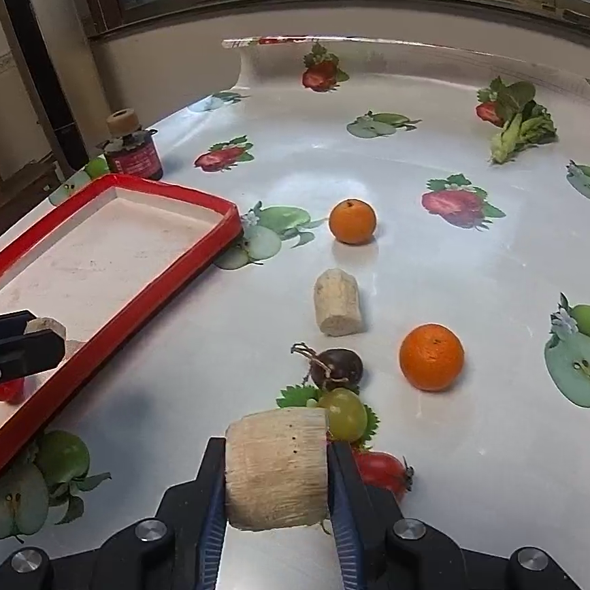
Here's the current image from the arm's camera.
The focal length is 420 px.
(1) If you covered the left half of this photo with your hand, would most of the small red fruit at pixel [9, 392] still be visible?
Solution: no
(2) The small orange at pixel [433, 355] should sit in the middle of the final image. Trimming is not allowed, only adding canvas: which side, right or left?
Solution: right
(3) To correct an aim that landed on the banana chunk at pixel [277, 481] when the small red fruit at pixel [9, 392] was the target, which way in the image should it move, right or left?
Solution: left
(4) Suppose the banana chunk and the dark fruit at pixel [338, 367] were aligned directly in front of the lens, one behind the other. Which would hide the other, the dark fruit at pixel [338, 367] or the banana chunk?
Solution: the banana chunk
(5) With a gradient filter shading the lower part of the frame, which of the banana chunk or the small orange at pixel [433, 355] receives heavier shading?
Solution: the banana chunk
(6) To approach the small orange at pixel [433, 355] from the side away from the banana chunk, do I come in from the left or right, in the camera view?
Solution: right
